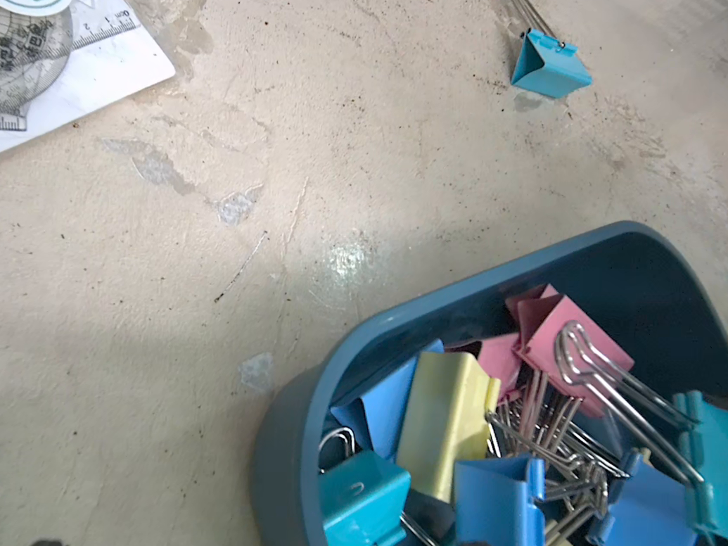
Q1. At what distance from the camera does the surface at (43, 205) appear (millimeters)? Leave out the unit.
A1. 149

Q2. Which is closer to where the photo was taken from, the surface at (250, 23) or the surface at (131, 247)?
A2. surface at (131, 247)

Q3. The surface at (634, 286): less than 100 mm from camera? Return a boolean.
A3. false

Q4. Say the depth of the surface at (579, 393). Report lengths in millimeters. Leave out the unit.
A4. 228

